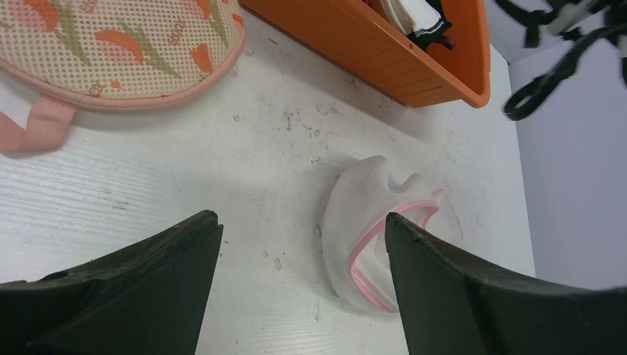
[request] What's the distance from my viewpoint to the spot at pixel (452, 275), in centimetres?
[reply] Maybe 7.6 centimetres.
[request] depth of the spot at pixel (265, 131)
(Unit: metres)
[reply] Close to 0.325 metres.
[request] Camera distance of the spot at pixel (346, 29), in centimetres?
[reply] Close to 33.0 centimetres.
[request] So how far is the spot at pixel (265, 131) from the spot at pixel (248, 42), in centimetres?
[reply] The distance is about 9.6 centimetres.
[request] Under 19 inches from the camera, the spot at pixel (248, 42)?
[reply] yes
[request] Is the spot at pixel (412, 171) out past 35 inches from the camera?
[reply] no
